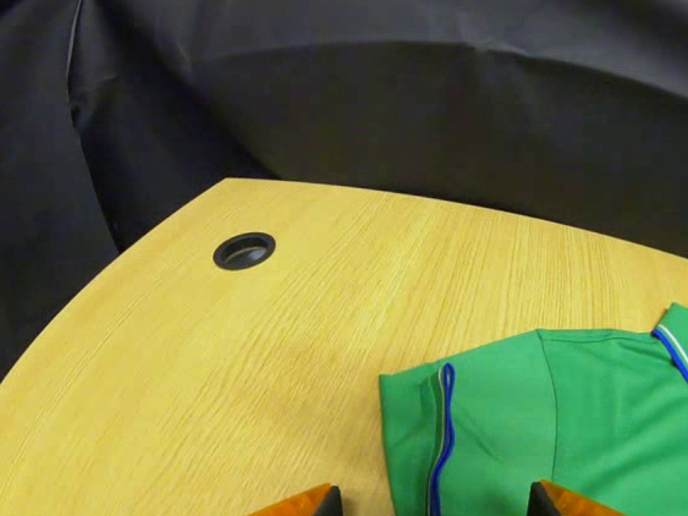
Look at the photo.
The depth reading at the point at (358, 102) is 35 cm.
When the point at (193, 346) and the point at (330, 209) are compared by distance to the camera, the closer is the point at (193, 346).
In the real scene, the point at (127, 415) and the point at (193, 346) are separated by 7 cm, point to point.
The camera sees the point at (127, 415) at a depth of 19 cm.
